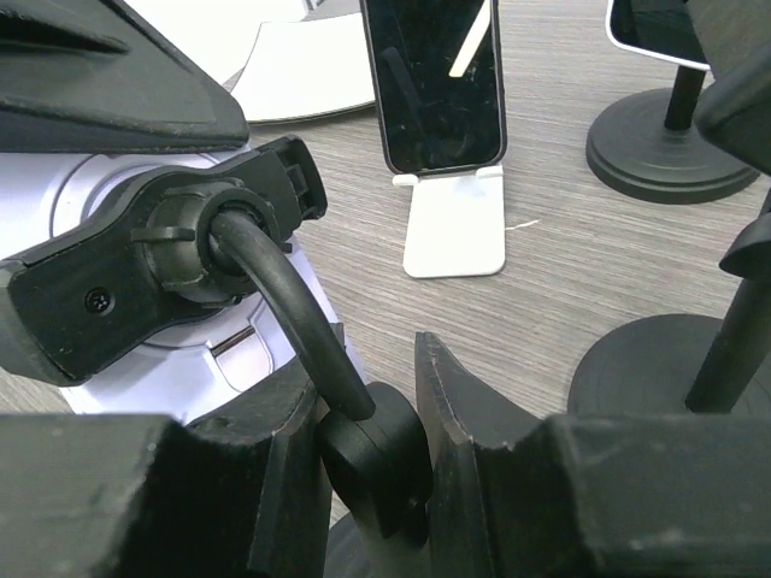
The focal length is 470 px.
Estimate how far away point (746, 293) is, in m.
0.148
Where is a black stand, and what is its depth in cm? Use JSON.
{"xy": [646, 151], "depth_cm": 31.2}
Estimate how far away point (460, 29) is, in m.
0.257
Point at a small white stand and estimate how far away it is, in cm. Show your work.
Position in the image: (455, 229)
Edge pixels: (407, 228), (503, 218)
Apparent span = √((503 - 407)² + (228 - 218)²) = 97 px
Physical span ≈ 6.6 cm
Distance from the camera = focal length × physical span / apparent span = 470 × 6.6 / 97 = 32.0 cm
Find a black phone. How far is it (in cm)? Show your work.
Position in the image: (435, 48)
Edge pixels: (374, 88), (502, 79)
Apparent span = √((502 - 374)² + (88 - 79)²) = 128 px
Physical span ≈ 7.4 cm
Distance from the camera = focal length × physical span / apparent span = 470 × 7.4 / 128 = 27.2 cm
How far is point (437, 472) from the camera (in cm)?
8.2
